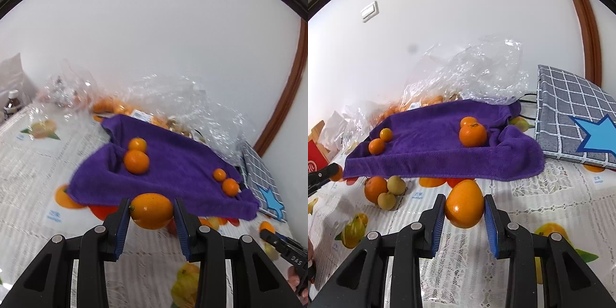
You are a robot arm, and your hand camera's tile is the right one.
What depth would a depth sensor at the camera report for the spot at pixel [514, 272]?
42mm or so.
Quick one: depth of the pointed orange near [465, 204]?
I'd say 99mm.
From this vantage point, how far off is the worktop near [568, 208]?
Roughly 119mm from the viewpoint.
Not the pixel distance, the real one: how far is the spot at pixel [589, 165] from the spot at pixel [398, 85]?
Best guess: 643mm.
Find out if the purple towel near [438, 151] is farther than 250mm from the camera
No.
